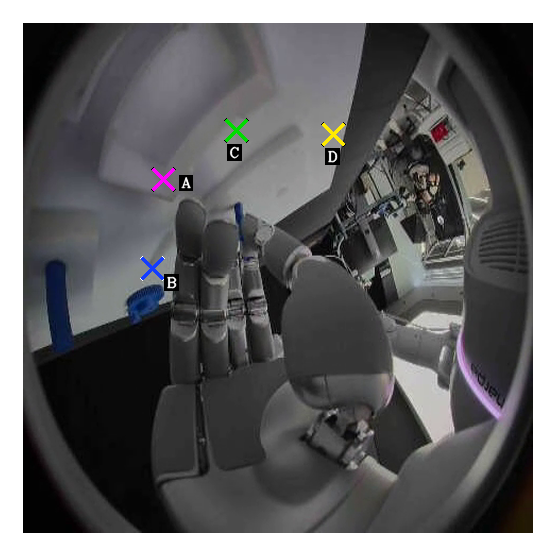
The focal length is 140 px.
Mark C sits 66mm from the camera.
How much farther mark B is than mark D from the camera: 31mm.
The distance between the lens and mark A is 64mm.
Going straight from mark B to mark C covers 155mm.
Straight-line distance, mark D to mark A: 147mm.
